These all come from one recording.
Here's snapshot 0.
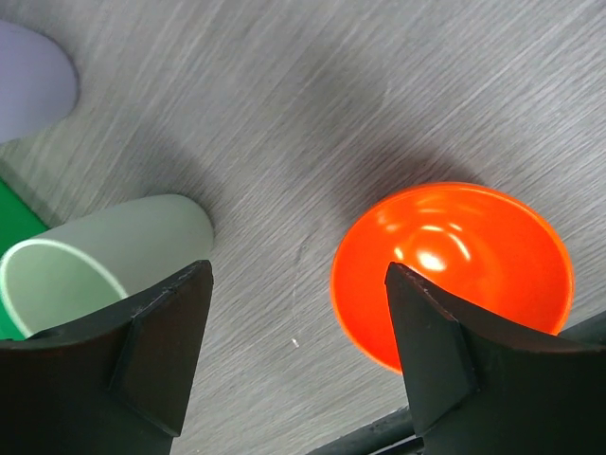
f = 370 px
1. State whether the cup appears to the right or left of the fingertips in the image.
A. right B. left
B
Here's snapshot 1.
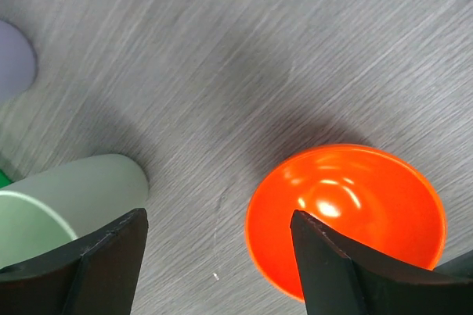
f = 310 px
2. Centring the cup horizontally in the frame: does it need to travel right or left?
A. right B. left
A
